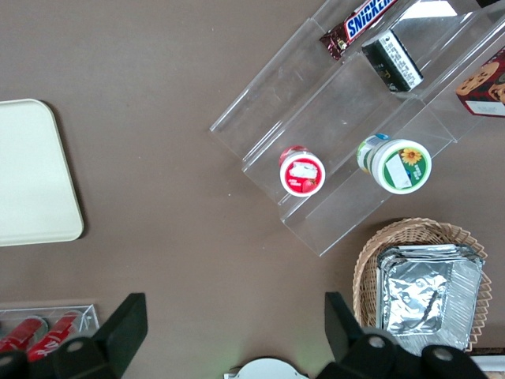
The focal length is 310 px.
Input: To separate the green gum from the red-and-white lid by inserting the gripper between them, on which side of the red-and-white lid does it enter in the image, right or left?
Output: Right
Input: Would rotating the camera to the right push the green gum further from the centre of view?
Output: No
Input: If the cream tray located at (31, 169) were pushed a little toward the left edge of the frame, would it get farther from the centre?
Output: Yes
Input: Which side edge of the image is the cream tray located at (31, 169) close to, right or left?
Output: Left
